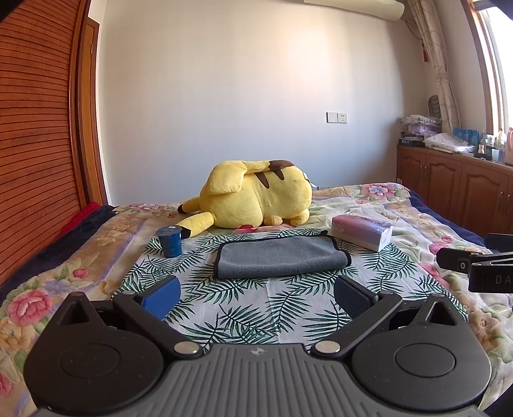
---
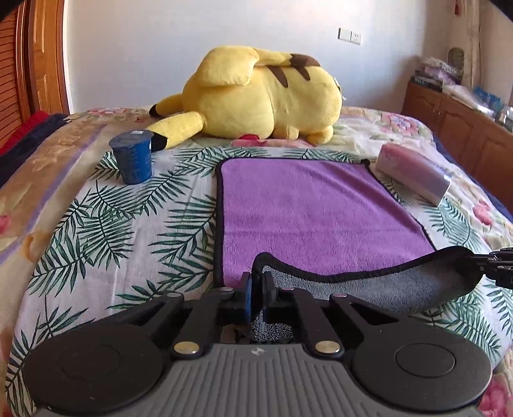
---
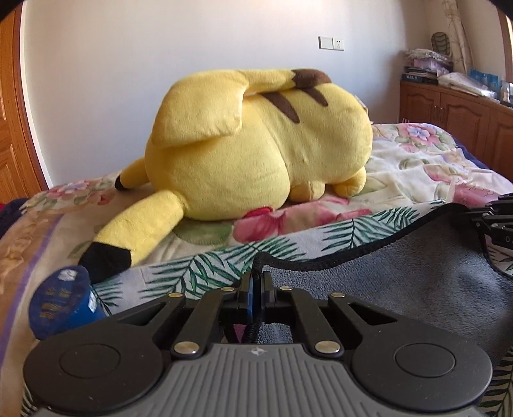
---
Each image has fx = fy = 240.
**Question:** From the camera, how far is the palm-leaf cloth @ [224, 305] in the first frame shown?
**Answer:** 0.40 m

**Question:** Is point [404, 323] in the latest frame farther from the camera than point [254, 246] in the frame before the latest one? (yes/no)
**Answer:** No

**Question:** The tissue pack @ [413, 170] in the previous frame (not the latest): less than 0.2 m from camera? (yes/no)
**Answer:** No

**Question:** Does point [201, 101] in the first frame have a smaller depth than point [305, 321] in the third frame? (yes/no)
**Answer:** No

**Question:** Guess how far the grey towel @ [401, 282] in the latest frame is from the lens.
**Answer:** 0.19 m

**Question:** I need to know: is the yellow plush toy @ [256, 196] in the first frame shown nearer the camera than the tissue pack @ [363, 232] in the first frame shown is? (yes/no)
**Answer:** No

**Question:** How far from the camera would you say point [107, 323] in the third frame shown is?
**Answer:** 0.06 m

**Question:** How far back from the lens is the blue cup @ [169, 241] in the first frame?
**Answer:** 0.56 m

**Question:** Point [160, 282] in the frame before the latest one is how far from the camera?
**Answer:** 0.20 m

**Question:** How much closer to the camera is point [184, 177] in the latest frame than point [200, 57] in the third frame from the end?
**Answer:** 1.15 m

